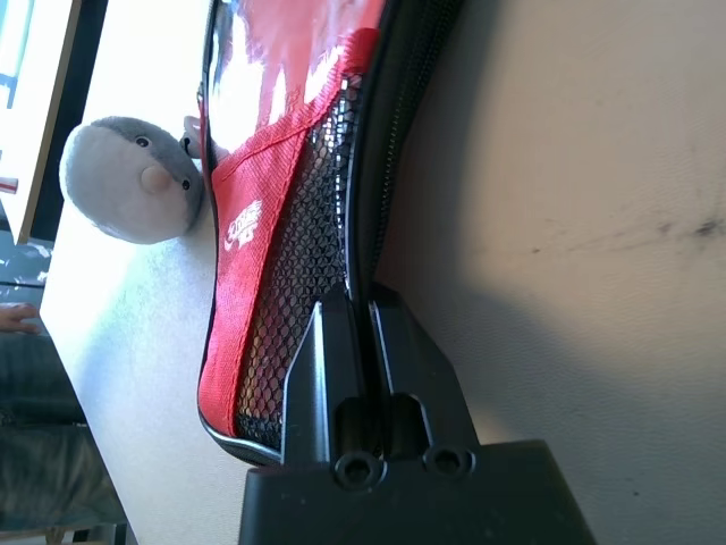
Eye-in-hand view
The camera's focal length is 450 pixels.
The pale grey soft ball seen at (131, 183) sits 25.0 cm from the camera.
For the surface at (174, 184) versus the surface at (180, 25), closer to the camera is the surface at (174, 184).
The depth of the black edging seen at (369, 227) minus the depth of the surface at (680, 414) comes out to 3.2 cm.
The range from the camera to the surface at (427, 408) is 8.3 cm.
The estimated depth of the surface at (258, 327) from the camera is 14.4 cm.
